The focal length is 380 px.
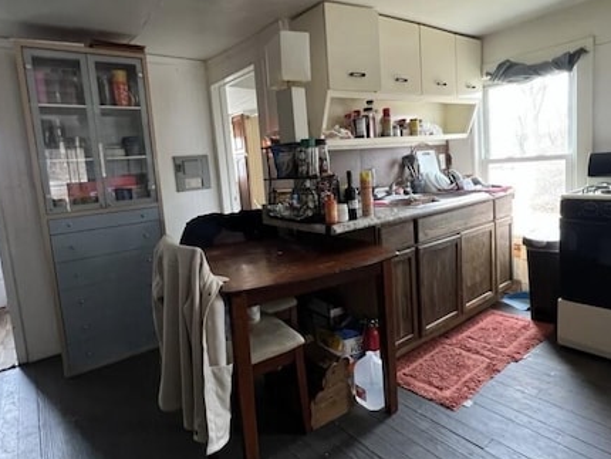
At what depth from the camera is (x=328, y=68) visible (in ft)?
7.50

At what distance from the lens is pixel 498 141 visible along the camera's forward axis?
132 inches

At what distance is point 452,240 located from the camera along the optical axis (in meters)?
2.53

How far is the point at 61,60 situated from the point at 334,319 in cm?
240

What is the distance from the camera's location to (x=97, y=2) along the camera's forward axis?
80.1 inches

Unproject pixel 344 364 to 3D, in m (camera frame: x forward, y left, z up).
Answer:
(1.94, -0.19, -0.67)

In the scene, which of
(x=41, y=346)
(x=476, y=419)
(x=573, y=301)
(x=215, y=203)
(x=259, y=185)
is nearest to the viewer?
(x=476, y=419)

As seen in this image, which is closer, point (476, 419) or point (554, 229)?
point (476, 419)

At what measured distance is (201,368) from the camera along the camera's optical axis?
1406mm

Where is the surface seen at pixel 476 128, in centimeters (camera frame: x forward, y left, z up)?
(342, -156, 93)

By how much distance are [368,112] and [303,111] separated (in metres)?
0.70

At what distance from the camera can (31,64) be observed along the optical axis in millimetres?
2260

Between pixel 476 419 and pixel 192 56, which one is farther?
pixel 192 56

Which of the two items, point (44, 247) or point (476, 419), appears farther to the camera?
point (44, 247)

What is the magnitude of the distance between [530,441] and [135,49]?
314 cm

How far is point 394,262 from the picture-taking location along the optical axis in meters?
2.23

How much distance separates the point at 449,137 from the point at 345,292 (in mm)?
1797

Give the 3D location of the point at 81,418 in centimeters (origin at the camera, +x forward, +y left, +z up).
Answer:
(206, 119, -100)

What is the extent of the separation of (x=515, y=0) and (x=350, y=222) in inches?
78.8

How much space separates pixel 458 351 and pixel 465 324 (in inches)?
15.5

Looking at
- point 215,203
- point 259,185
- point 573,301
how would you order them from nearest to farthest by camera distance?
1. point 573,301
2. point 215,203
3. point 259,185

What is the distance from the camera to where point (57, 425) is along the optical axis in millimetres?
2019

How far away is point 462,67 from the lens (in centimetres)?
312
